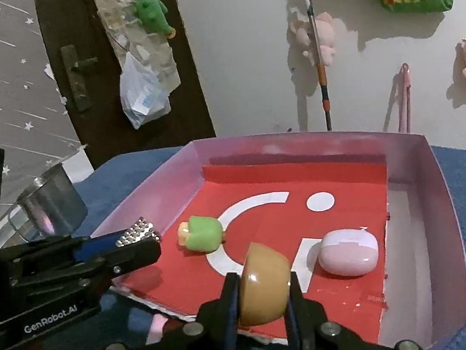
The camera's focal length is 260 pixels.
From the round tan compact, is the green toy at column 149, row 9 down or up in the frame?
up
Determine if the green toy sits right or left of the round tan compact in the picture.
left
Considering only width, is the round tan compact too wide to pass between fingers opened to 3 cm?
nope
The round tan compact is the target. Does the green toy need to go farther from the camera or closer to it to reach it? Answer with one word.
closer
